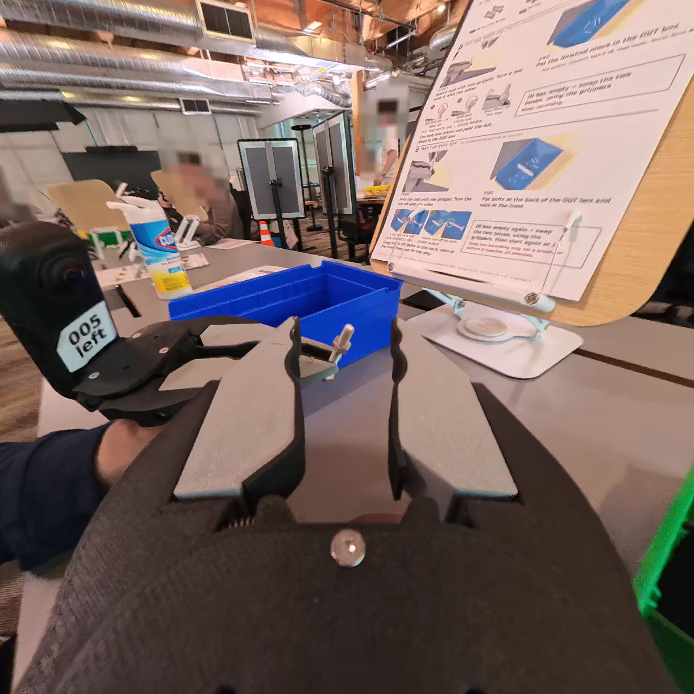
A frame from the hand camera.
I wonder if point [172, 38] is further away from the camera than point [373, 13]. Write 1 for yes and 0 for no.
0
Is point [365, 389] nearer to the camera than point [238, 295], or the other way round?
point [365, 389]
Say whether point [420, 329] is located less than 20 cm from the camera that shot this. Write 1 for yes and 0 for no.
0
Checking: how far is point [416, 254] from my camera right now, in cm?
40.2 cm
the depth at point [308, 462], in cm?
28.6 cm
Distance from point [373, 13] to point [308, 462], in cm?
608.5 cm
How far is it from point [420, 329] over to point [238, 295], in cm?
31.2 cm
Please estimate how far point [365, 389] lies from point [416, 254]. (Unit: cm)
19.8 cm
